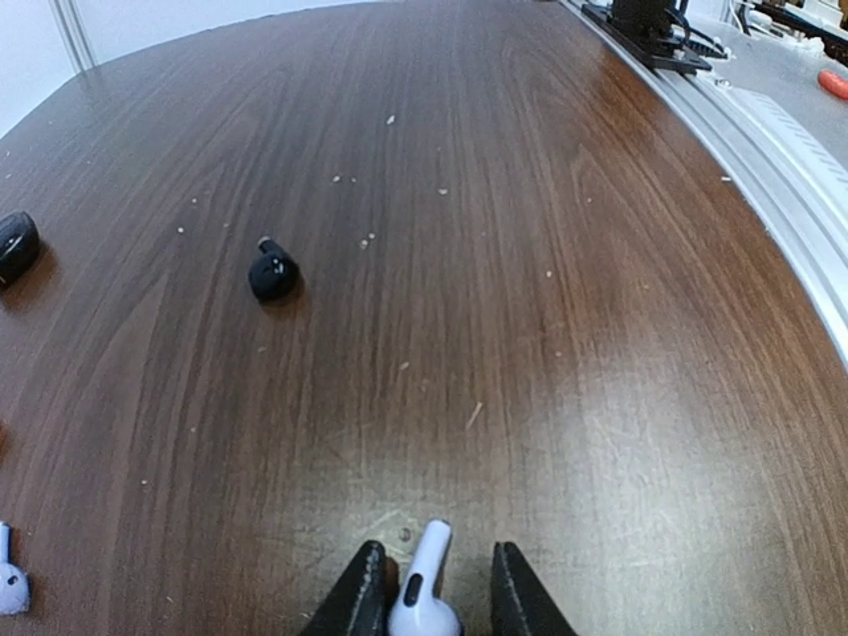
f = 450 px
After rotating the photo 90 degrees clockwise, is the pale earbud at (419, 615) lower or higher than the black earbud at (274, 272)? Answer: lower
In this frame rotated by 180 degrees, is the black earbud at (274, 272) to the right or left of the pale earbud at (419, 615)? Answer: right
Using top-left origin pixel coordinates, which of the black earbud at (274, 272) or the pale earbud at (419, 615) has the minimum vertical coordinate? Answer: the black earbud
Printing this photo line by line beginning at the top, would the pale earbud at (419, 615) start printing later than the black earbud at (274, 272)? Answer: yes
